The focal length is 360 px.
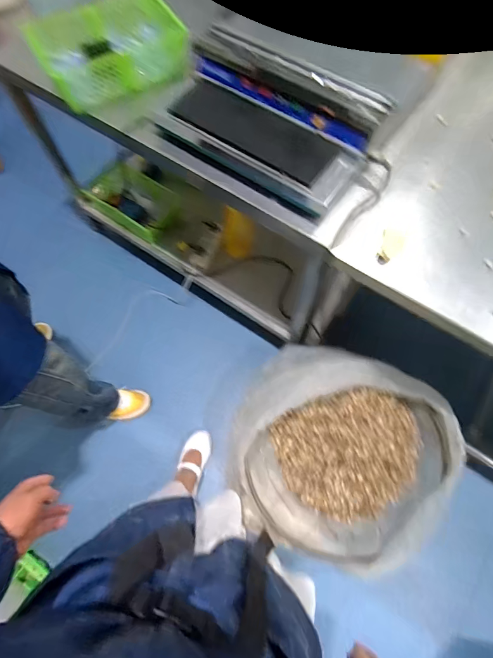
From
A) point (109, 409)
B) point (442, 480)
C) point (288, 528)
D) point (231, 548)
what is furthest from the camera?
point (109, 409)

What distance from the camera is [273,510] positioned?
1.089 meters

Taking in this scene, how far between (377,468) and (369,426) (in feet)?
0.410

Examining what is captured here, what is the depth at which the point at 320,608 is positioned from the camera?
100.7 centimetres

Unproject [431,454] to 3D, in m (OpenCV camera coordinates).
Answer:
(0.538, 0.365, 1.034)

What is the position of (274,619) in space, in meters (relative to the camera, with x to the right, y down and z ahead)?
(0.030, 0.318, 0.391)

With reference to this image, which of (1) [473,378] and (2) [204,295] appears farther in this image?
(2) [204,295]

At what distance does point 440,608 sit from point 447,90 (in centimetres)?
144.1

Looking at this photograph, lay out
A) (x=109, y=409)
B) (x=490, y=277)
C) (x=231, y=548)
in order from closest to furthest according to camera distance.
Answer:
(x=231, y=548) → (x=490, y=277) → (x=109, y=409)

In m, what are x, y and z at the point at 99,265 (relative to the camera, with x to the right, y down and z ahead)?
(-0.633, -0.271, 1.531)

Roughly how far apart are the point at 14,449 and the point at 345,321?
1209mm

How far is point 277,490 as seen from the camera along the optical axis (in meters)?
1.107

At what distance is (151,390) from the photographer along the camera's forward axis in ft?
4.384

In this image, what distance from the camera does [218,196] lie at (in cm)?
120.3

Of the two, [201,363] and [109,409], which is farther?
[201,363]

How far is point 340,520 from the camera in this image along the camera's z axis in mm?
1062

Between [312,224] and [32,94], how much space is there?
3.138ft

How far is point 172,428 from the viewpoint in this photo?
1285 millimetres

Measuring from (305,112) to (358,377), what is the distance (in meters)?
0.696

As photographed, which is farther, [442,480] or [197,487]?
[197,487]

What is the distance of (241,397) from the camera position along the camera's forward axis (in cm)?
125.9

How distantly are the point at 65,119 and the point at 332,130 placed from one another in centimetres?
91.7

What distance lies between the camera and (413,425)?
1.082 m
